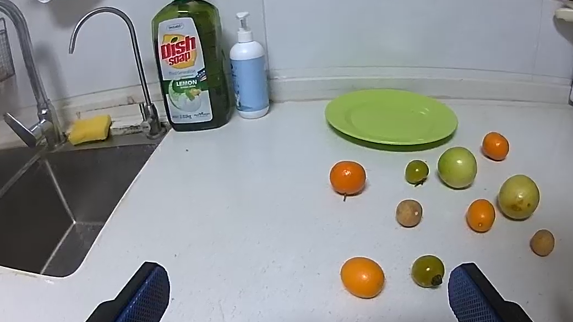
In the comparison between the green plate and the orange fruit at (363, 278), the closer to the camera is the orange fruit.
